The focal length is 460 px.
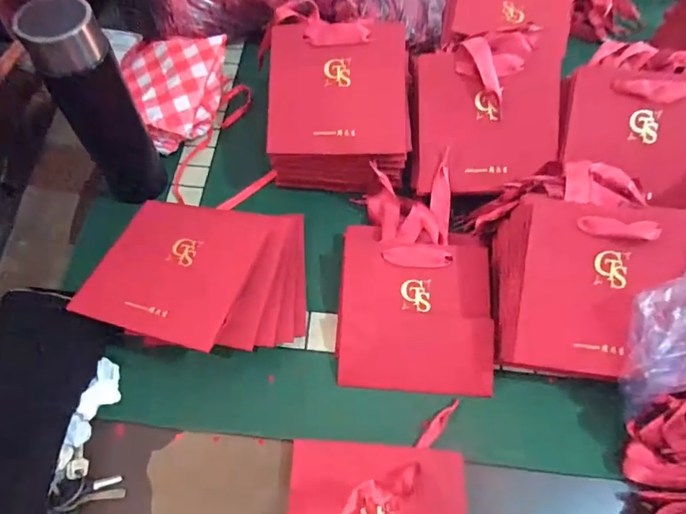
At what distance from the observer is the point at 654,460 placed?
1.265 ft

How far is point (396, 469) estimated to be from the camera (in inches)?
14.94

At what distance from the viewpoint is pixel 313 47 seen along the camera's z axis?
0.48 metres

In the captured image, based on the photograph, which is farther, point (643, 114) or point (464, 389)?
point (643, 114)

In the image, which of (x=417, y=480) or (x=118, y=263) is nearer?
(x=417, y=480)

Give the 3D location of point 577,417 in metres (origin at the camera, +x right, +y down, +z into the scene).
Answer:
(0.204, 0.140, 0.415)

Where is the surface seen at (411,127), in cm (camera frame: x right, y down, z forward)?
(6.9, -13.4, 48.0)

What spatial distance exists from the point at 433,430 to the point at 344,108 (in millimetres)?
321

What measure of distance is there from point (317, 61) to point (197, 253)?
235mm

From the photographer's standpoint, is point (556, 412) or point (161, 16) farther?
point (161, 16)

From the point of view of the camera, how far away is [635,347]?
0.38m

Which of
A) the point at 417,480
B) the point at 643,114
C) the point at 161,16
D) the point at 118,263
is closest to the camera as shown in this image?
the point at 417,480

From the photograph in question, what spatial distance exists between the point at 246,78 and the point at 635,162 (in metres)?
0.47

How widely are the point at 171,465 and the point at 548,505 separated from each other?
0.38 metres

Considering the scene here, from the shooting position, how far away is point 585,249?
40.0 cm

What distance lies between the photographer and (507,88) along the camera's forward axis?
47.5 centimetres

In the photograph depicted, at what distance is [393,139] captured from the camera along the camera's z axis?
0.47 meters

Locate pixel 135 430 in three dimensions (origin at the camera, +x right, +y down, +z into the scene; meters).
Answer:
(-0.186, 0.155, 0.400)

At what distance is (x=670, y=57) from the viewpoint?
0.48 metres

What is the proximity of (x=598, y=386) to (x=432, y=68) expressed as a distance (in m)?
0.34

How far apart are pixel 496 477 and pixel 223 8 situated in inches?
25.90

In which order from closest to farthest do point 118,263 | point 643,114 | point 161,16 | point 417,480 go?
1. point 417,480
2. point 118,263
3. point 643,114
4. point 161,16

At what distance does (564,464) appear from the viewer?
1.367ft
